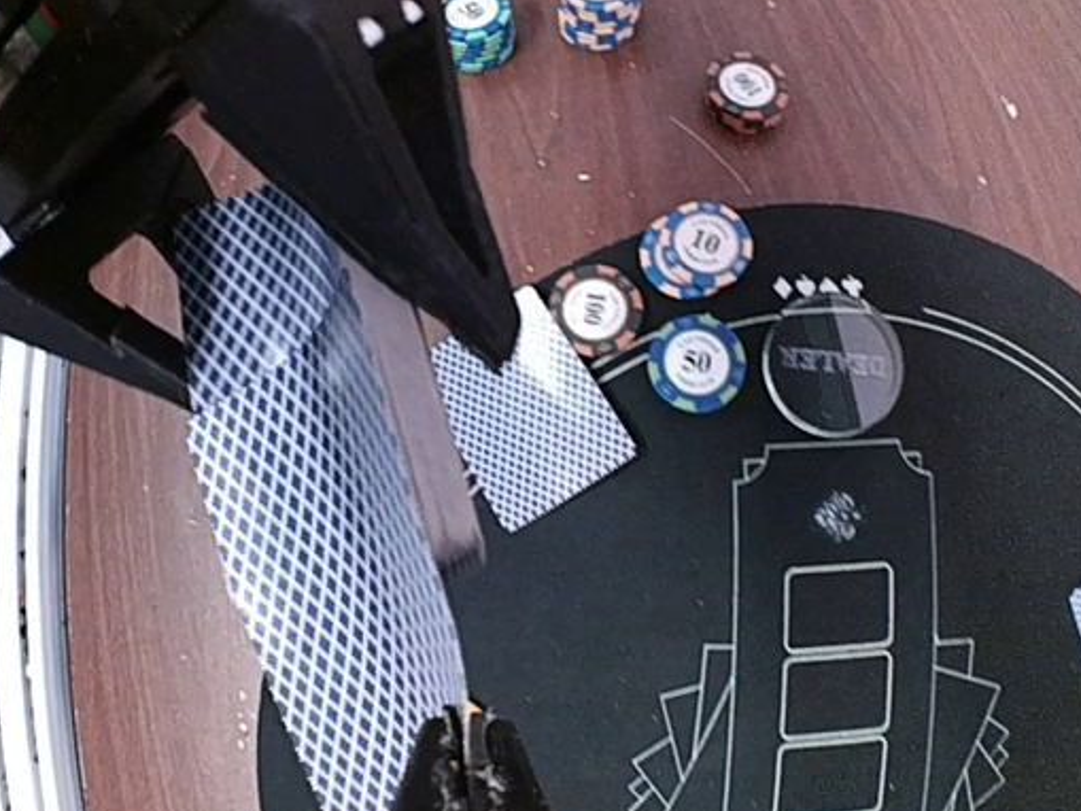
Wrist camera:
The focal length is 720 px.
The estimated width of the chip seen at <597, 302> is 3.6 centimetres.
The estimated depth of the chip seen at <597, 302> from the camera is 29.7 centimetres.
